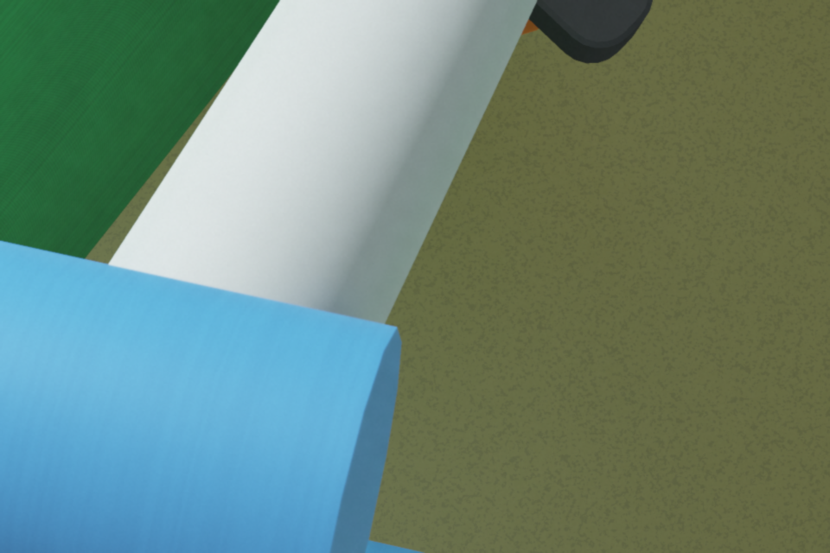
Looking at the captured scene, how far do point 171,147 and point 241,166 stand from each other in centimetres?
52.9

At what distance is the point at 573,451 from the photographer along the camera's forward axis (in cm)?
92.2

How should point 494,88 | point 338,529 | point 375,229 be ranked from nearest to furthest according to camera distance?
point 338,529
point 375,229
point 494,88

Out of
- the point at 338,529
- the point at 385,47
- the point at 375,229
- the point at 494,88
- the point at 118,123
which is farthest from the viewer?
the point at 118,123

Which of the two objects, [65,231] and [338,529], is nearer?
[338,529]

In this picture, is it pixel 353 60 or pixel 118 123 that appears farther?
pixel 118 123

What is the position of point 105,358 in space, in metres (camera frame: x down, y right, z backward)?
(0.014, -0.052, -0.392)

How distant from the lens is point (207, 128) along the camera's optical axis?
0.477 metres

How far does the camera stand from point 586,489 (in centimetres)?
91.6

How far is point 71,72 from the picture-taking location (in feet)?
2.773

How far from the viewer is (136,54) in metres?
0.890

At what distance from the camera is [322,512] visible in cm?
38.2

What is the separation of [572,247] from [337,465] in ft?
1.910

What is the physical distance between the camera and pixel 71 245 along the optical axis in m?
0.935

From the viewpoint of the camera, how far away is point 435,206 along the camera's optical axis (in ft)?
1.611

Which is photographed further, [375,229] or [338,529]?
[375,229]

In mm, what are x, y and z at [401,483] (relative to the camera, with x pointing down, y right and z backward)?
(82, -5, -916)

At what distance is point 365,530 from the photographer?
0.439 meters

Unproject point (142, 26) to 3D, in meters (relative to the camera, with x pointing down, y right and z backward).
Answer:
(-0.095, -0.104, -0.880)

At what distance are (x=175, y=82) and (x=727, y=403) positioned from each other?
25.8cm

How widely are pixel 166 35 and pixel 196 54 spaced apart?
0.131 feet

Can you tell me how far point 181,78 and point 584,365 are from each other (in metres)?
0.201

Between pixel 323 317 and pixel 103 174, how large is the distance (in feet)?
1.725
